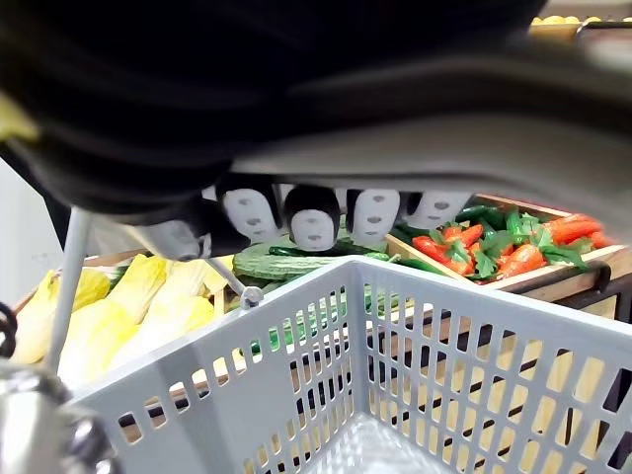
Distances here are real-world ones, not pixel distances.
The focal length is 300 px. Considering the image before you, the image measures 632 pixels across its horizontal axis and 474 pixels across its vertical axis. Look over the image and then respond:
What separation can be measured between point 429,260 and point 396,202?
0.542 m

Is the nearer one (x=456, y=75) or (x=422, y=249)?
(x=456, y=75)

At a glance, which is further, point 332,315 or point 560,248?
point 560,248

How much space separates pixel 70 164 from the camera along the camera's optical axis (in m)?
0.061

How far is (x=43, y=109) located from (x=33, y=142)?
1.0 centimetres

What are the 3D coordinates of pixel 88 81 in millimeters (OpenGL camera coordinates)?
(-36, 27, -48)

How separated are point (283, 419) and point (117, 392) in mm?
143

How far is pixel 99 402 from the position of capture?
6.24 inches

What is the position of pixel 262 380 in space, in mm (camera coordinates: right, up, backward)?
(-36, -105, -237)

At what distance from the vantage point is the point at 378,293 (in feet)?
0.981

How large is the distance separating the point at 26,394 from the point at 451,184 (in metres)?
0.211

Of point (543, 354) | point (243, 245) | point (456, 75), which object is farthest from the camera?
point (543, 354)

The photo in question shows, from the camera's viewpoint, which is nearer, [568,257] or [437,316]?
[437,316]

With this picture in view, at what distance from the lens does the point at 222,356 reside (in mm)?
209

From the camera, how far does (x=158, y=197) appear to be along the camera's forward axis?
2.83 inches

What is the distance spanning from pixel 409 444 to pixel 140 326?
0.446 m

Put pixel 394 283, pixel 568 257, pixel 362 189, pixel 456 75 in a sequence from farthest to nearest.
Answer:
1. pixel 568 257
2. pixel 394 283
3. pixel 362 189
4. pixel 456 75

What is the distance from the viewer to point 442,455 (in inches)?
12.24

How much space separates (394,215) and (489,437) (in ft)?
1.324

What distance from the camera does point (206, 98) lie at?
0.177ft

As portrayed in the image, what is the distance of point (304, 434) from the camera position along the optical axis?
29.2 cm

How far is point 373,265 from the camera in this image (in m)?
0.292

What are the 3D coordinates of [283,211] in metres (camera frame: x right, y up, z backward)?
(-0.007, 0.011, -0.085)
